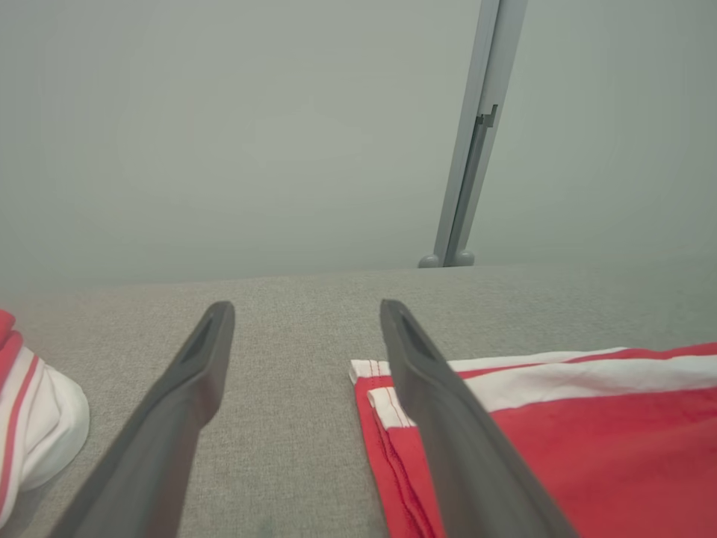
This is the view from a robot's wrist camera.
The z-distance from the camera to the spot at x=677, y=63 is 658 mm.
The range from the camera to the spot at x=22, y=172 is 467 mm.
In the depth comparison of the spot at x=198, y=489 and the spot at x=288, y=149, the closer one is the spot at x=198, y=489.
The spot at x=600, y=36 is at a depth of 610 mm.
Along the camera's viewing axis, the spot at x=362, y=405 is 214 mm out.
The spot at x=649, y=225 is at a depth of 813 mm.
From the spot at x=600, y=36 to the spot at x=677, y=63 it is 166 mm.
